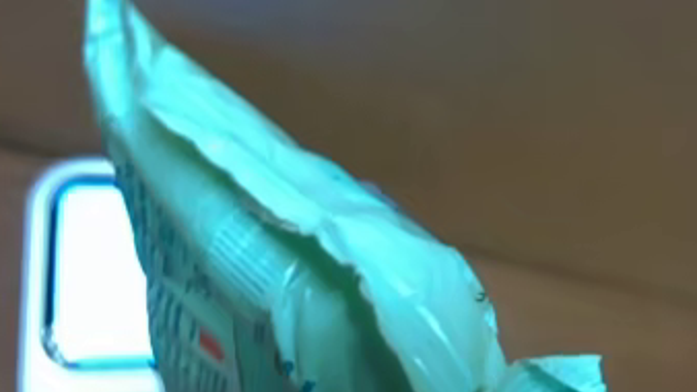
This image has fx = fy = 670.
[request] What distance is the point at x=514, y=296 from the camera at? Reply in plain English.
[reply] The camera is 0.410 meters from the point at x=514, y=296.
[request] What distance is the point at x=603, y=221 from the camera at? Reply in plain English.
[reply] The camera is 0.384 meters from the point at x=603, y=221.
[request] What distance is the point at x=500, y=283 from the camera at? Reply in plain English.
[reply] The camera is 0.413 meters from the point at x=500, y=283.
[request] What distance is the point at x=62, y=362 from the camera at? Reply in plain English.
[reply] The camera is 0.284 meters from the point at x=62, y=362.
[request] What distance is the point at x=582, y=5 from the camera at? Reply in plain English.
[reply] The camera is 0.272 meters from the point at x=582, y=5.
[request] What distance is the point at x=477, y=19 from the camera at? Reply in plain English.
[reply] The camera is 0.289 meters from the point at x=477, y=19.
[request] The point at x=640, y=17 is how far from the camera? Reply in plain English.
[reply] Maybe 0.271 meters.
